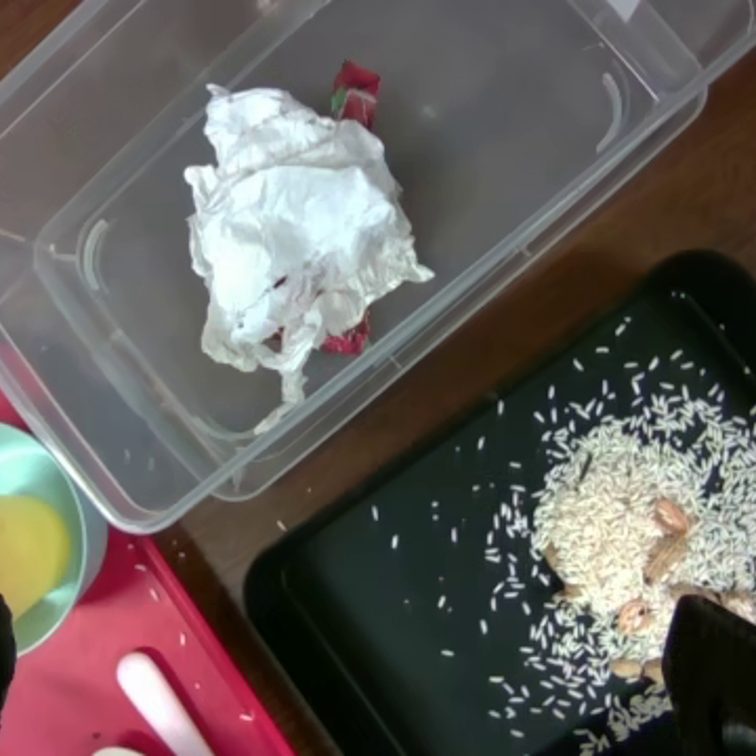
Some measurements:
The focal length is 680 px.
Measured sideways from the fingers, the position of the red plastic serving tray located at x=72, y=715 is 14.7 cm left.
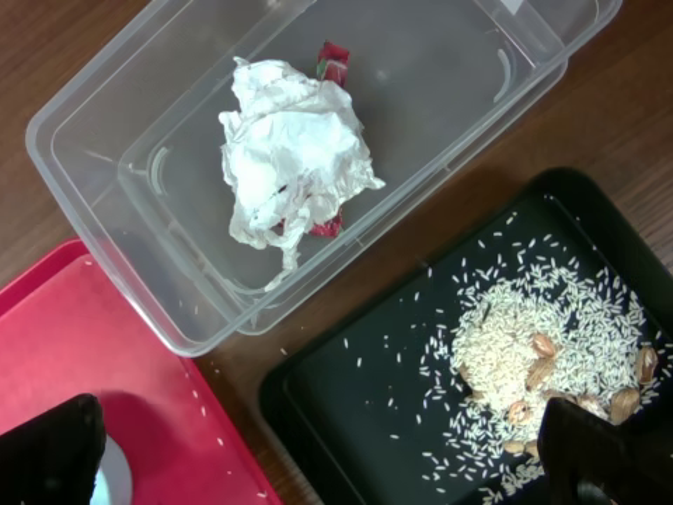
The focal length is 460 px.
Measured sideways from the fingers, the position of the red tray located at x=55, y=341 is 22.9 cm left.
